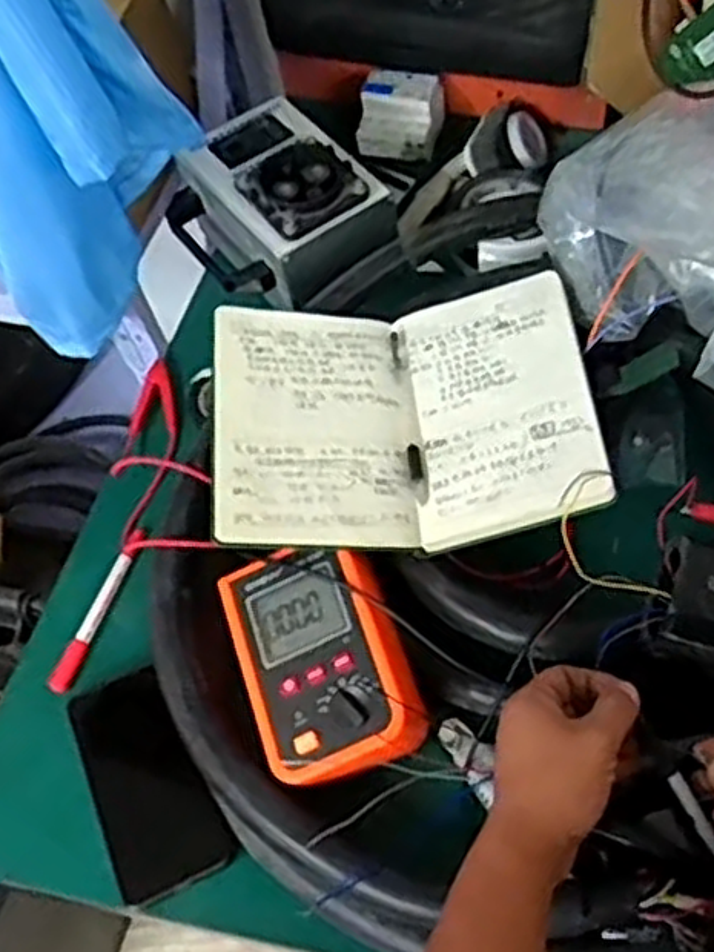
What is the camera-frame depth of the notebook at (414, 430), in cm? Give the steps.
Edges: (212, 450), (596, 409)
Actual size across the line of sight ≈ 28.9 cm
Apparent size = √((596 - 212)² + (450 - 409)²) = 386 px
Focal length ≈ 970 px
Depth = focal length × actual size / apparent size = 970 × 28.9 / 386 = 72.6 cm
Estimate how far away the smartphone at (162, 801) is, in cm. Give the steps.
Edges: (93, 689), (182, 885)
Actual size across the line of sight ≈ 15.4 cm
Apparent size = √((182 - 93)² + (885 - 689)²) = 215 px
Depth = focal length × actual size / apparent size = 970 × 15.4 / 215 = 69.5 cm
